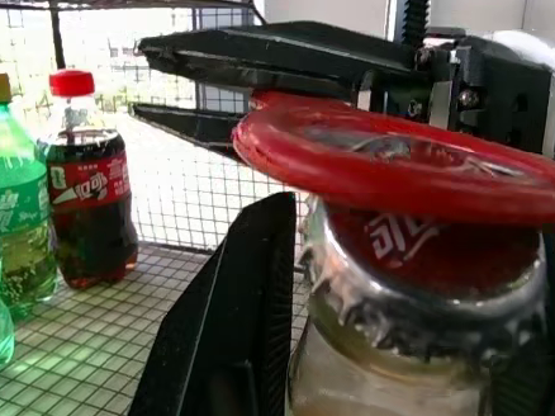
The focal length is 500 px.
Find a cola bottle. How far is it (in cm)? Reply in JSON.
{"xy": [82, 150], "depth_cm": 34.3}
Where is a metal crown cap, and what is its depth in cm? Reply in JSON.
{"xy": [428, 289], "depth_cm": 6.1}
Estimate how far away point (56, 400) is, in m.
0.265
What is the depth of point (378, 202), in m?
0.059
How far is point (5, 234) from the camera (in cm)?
30.1
